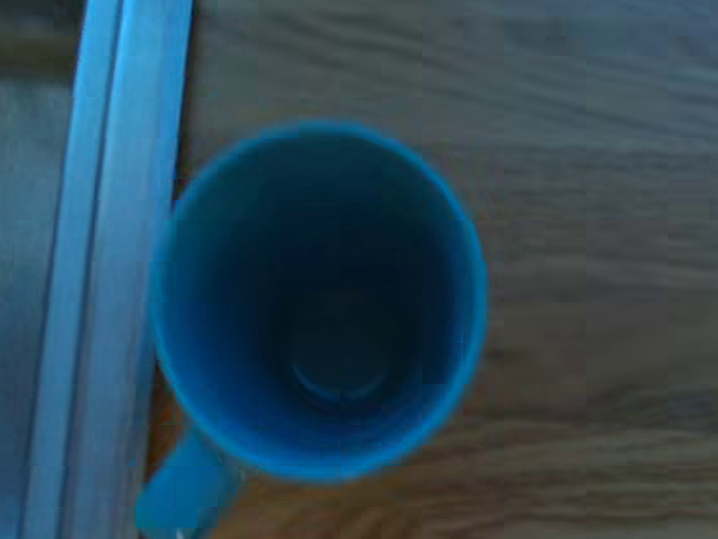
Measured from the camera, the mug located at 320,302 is 293 mm away.
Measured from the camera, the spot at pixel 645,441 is 280 mm away.
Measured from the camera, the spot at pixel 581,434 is 281 mm away.
